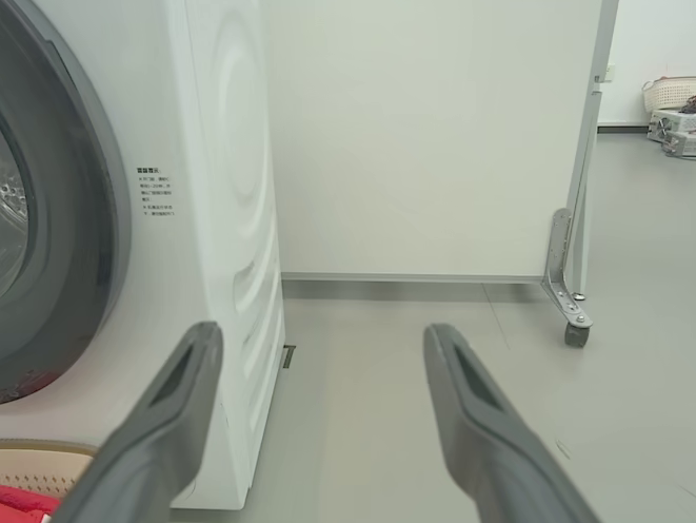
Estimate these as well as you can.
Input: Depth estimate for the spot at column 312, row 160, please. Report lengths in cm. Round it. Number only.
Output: 101
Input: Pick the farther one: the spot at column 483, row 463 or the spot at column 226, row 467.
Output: spot at column 226, row 467
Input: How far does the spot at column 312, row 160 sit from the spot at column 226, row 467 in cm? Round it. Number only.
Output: 62
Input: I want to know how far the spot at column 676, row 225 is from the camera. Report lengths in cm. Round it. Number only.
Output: 156
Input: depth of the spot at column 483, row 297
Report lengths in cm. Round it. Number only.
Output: 115
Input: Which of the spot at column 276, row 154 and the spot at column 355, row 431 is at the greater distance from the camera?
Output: spot at column 276, row 154
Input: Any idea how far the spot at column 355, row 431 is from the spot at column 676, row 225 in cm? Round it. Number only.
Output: 127
